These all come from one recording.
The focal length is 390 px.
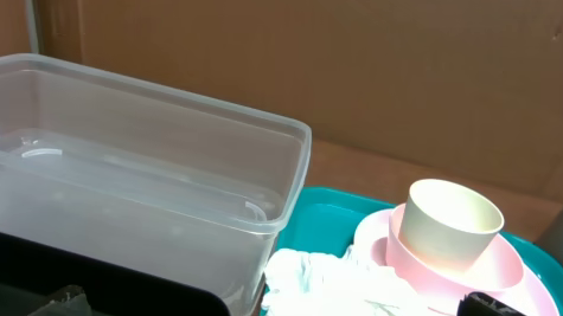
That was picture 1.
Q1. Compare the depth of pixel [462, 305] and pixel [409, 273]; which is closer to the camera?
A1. I'd say pixel [462, 305].

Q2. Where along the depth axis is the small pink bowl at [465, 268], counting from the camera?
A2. It's roughly 0.309 m from the lens.

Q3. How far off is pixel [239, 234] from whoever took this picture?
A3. About 0.242 m from the camera.

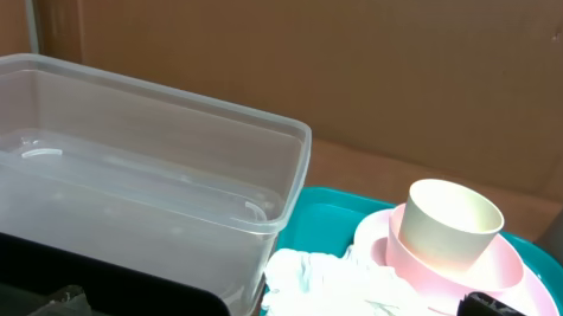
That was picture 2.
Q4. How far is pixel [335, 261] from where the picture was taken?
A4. Around 0.299 m.

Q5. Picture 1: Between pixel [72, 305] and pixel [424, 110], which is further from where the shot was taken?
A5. It would be pixel [424, 110].

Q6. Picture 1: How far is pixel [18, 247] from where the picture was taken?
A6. It's about 0.254 m away.

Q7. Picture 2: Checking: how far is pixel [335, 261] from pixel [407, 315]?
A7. My estimate is 0.064 m.

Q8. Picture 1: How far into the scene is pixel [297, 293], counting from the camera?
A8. Looks like 0.286 m.

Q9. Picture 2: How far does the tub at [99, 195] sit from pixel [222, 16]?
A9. Roughly 0.401 m.

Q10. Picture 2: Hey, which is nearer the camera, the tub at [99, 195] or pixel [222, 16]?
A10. Pretty sure it's the tub at [99, 195].

